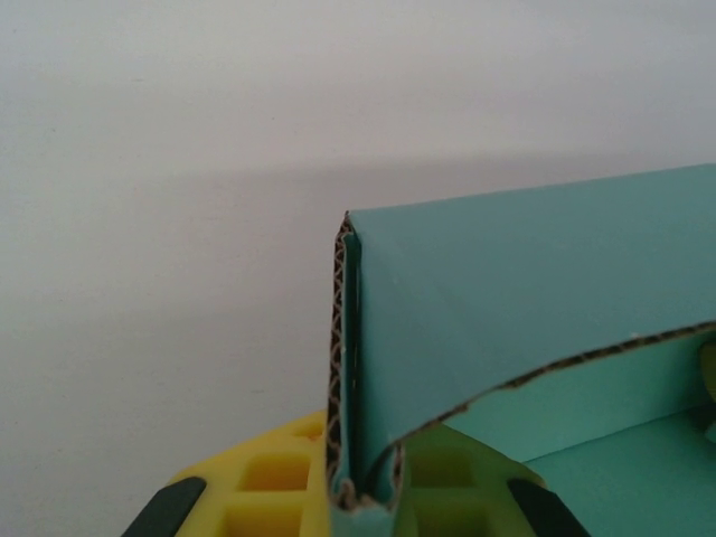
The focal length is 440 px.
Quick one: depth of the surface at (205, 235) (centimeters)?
approx. 16.2 cm
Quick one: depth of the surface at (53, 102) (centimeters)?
approx. 17.4 cm
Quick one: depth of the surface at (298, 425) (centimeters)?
approx. 8.3 cm
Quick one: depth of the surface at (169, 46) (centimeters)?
approx. 19.8 cm
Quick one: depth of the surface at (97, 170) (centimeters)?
approx. 16.5 cm
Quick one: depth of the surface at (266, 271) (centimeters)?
approx. 16.1 cm
